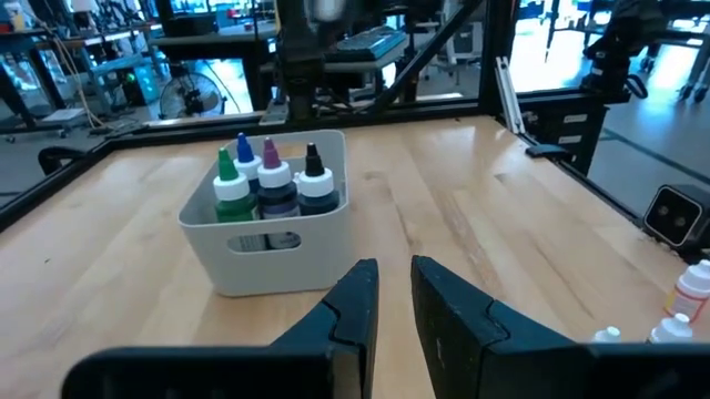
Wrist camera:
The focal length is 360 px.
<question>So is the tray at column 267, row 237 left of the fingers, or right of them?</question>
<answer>For the tray at column 267, row 237, it's left.</answer>
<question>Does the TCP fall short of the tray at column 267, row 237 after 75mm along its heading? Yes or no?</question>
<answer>Yes</answer>
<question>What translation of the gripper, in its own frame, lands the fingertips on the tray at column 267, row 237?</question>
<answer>Move 82mm left, 68mm down and 163mm forward.</answer>
